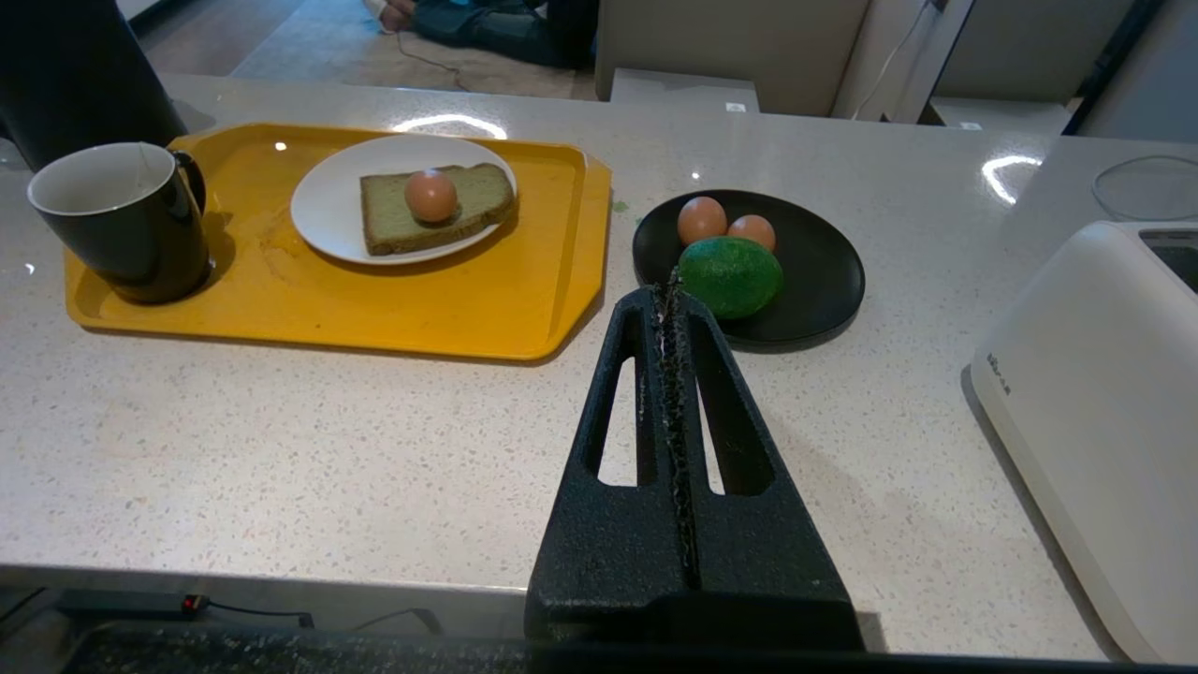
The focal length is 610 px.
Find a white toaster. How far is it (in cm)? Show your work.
Location: (1104, 402)
Opposite edges: (1084, 227), (1084, 590)
Apparent size = 590 - 227 = 363 px
True size ≈ 21.0 cm
Depth = focal length × true size / apparent size = 610 × 21.0 / 363 = 35.3 cm
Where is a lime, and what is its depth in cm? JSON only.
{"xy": [731, 275], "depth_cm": 45.4}
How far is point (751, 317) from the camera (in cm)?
49.0
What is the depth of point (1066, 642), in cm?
34.4
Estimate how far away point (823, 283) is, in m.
0.524
